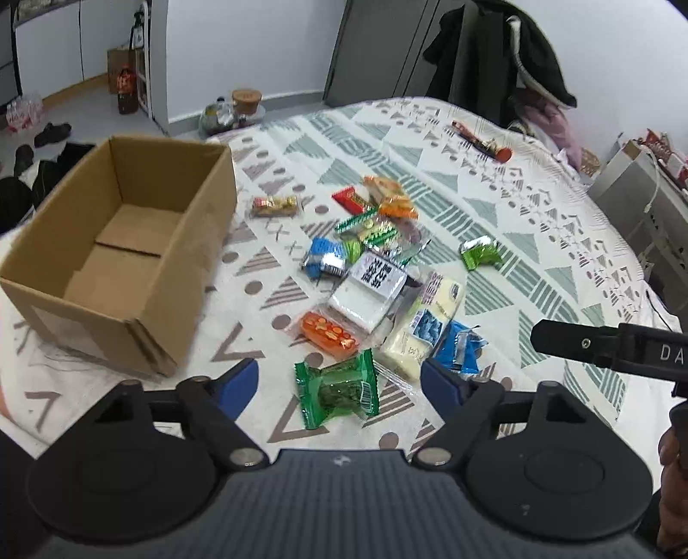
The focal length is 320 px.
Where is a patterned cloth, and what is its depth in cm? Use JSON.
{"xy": [494, 206], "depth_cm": 46.4}
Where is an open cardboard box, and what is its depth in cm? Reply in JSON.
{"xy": [124, 245], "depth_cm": 28.0}
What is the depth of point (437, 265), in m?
0.356
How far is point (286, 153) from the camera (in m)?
0.430
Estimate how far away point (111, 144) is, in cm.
25.4
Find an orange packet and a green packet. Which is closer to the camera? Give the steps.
Orange packet: at (329, 335), depth ≈ 25.5 cm
Green packet: at (337, 393), depth ≈ 22.0 cm
Depths: 22.0 < 25.5
Answer: green packet
